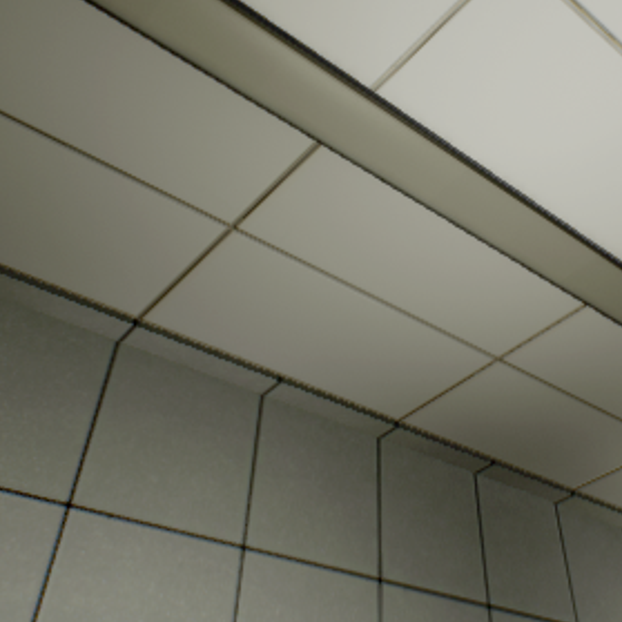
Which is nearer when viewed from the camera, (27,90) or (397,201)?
(27,90)

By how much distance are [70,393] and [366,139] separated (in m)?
1.11

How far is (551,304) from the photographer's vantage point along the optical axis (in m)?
2.09

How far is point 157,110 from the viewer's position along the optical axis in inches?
63.2

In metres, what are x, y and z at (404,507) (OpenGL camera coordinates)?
(0.35, -0.67, -2.65)

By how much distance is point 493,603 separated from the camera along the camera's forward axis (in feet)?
8.83

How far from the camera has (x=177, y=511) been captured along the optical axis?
216cm

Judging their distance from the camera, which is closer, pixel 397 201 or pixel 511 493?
pixel 397 201

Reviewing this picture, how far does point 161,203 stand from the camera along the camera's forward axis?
1842 mm

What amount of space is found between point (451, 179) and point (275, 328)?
819 mm

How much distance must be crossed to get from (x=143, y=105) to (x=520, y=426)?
182 centimetres

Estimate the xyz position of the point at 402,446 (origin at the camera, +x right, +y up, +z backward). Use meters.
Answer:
(0.36, -0.49, -2.78)

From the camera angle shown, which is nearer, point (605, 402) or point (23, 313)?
point (23, 313)

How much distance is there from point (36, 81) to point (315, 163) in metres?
0.61

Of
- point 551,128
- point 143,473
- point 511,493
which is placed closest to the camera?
point 551,128

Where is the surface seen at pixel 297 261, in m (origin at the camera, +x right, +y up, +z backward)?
(-0.03, 0.15, -1.99)

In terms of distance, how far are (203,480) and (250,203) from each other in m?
0.86

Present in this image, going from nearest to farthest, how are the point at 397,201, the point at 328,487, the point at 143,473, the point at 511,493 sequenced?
the point at 397,201, the point at 143,473, the point at 328,487, the point at 511,493

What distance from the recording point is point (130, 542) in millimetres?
2055

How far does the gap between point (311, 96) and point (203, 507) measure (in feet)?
4.12

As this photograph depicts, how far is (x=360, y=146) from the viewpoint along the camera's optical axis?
1.58 meters

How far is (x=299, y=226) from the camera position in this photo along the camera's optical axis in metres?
1.88

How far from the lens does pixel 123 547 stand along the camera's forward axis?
80.4 inches
